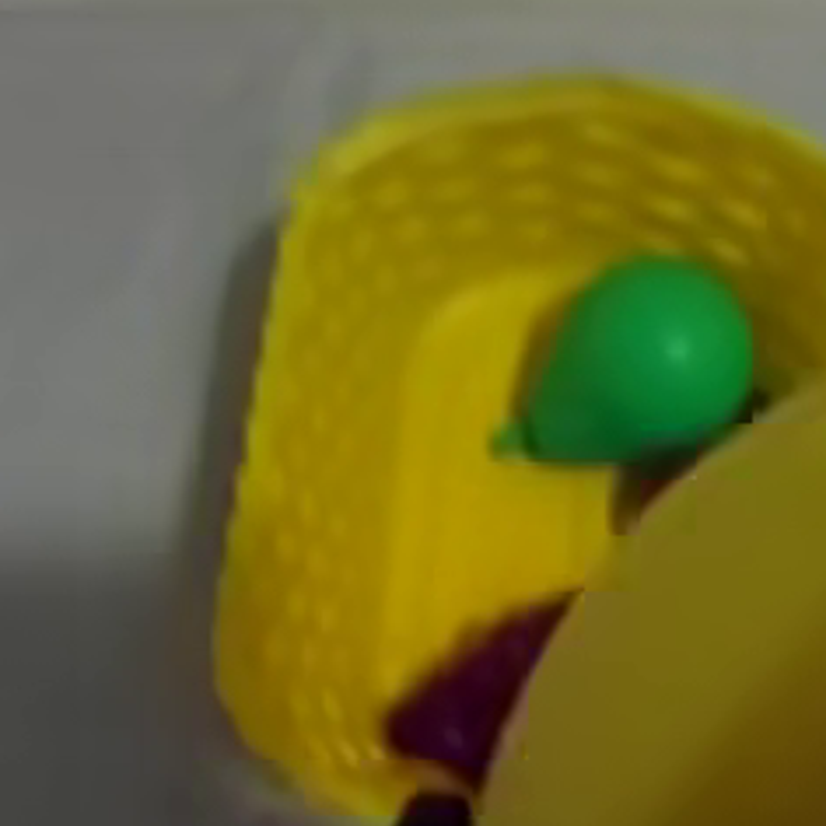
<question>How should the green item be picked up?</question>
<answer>Grip it gently around its rounded body, keeping clear of the basket wall, since its smooth surface could slip.</answer>
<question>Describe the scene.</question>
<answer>A yellow basket with a patterned inner wall sits on a pale grey surface, holding a shiny green pear-shaped item and a dark purple bumpy item. A large, dull yellow shape close to the camera blocks the lower right of the view. The picture is rather blurry.</answer>
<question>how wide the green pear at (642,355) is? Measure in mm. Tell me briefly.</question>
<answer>The green pear at (642,355): about 77 mm.</answer>
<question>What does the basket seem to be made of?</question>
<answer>It seems to be made of plastic.</answer>
